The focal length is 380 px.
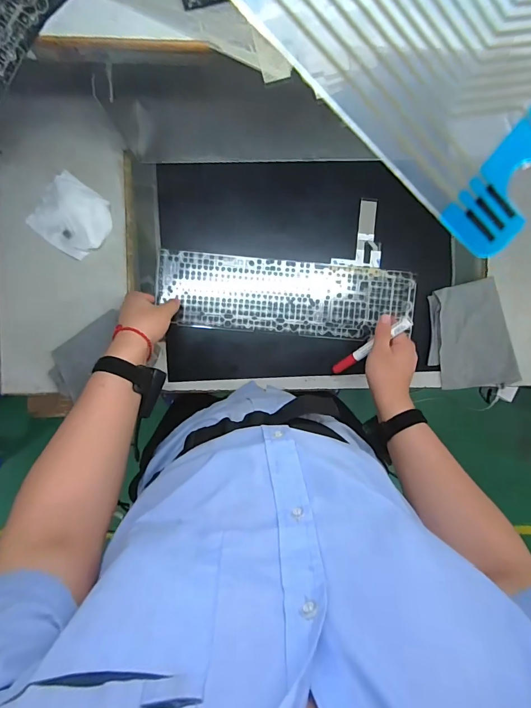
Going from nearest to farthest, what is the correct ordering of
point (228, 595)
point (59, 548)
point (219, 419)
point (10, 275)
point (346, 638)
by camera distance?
1. point (346, 638)
2. point (228, 595)
3. point (59, 548)
4. point (219, 419)
5. point (10, 275)

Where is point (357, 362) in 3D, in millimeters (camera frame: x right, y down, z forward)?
(145, 13, 596)

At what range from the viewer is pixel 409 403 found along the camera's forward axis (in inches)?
20.54

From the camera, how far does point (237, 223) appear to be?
2.028ft

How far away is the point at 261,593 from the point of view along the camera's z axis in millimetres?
234

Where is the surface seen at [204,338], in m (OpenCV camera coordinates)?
(-0.101, -0.027, 0.628)

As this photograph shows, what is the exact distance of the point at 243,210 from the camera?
24.10 inches

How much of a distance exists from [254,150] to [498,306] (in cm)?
49.0

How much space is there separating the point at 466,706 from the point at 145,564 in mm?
187

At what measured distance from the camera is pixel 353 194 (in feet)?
2.052

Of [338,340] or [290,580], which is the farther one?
[338,340]

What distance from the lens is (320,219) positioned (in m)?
0.625

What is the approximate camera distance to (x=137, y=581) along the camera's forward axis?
23.1 centimetres

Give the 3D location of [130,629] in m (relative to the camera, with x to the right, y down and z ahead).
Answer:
(-0.072, 0.148, 0.203)

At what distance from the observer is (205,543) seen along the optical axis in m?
0.274

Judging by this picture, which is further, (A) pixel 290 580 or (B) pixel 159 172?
(B) pixel 159 172

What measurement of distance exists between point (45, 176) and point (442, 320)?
2.258 ft

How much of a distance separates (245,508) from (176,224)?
471 mm

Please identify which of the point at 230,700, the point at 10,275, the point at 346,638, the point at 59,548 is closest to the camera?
the point at 230,700

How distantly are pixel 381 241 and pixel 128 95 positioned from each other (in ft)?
1.526

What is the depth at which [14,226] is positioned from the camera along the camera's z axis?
60.0cm

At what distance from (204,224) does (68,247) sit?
0.222 metres

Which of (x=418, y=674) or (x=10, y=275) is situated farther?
(x=10, y=275)
